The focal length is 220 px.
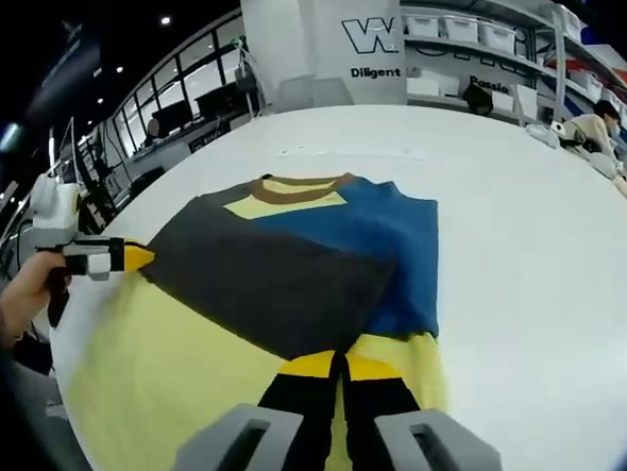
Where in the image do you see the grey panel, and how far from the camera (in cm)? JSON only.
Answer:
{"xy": [269, 278], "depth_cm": 16.5}

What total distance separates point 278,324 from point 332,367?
5.5 cm

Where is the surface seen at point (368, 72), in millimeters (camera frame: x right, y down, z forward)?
(530, -1766, 1893)

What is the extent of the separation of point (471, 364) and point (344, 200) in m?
0.187

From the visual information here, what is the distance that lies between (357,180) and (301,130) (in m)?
0.380

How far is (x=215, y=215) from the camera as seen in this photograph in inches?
10.24

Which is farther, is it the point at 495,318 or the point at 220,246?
the point at 220,246

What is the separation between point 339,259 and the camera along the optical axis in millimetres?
157

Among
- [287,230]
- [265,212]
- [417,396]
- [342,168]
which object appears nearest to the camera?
[417,396]

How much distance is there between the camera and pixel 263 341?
130 millimetres

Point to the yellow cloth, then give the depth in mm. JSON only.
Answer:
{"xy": [164, 379], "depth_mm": 116}

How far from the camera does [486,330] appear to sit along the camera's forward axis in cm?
10.3

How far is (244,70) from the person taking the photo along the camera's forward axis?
1872 millimetres

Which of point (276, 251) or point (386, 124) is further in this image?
point (386, 124)

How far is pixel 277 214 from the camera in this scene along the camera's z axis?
0.235 metres

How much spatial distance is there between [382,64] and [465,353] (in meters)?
2.600

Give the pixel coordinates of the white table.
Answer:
(535, 262)

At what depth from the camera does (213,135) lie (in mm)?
1936

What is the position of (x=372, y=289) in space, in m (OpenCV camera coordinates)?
(0.037, 0.034, 0.136)

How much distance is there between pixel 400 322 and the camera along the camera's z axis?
0.398ft
